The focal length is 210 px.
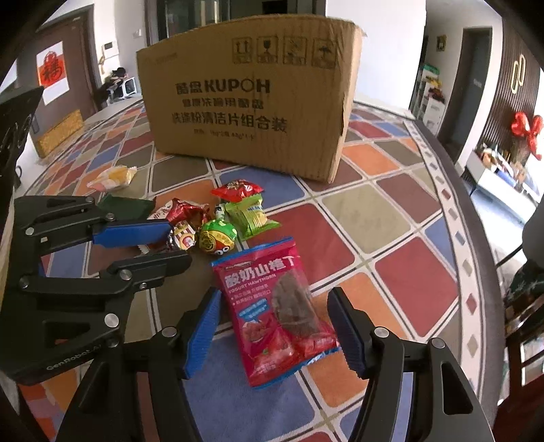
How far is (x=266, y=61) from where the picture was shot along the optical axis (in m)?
0.119

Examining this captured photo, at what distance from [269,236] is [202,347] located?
0.096 m

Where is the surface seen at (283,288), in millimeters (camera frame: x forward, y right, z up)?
(114, 4, -30)

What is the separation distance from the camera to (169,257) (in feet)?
0.362

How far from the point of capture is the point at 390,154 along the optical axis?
25.0 centimetres

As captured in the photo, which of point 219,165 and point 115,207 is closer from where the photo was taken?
point 115,207

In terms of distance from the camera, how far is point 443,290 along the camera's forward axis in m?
0.124

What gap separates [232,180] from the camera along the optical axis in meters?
0.202

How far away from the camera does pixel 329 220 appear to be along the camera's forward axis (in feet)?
0.552

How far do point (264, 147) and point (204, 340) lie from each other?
16.7cm

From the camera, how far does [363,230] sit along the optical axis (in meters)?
0.162

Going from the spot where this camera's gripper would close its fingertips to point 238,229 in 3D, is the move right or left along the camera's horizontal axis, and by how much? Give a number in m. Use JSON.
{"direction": "left", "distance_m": 0.028}

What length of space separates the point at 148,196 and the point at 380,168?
0.876 feet

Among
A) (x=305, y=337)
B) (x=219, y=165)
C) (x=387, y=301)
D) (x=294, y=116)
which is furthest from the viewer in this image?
(x=219, y=165)

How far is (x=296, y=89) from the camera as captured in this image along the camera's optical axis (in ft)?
0.430

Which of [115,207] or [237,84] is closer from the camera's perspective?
[237,84]

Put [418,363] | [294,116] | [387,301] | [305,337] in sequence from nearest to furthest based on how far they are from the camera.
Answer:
[418,363] < [305,337] < [387,301] < [294,116]

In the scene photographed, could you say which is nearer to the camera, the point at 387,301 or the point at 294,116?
the point at 387,301

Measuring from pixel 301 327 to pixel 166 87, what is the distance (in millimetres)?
245

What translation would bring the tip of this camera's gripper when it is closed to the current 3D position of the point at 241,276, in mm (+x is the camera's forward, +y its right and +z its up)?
(-10, -21, 12)

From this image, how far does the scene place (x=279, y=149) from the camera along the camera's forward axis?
0.181 meters

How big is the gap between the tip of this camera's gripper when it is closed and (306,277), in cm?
2.2

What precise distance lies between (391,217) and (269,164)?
127 millimetres

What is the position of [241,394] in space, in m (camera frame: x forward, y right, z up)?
(0.088, -0.018, -0.087)

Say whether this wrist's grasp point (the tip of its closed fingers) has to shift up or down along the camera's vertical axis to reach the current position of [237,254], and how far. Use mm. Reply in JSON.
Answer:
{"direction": "up", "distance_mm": 24}

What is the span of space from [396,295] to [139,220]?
0.184 metres

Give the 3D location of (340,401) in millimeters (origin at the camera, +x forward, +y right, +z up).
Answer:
(85, 36, -93)
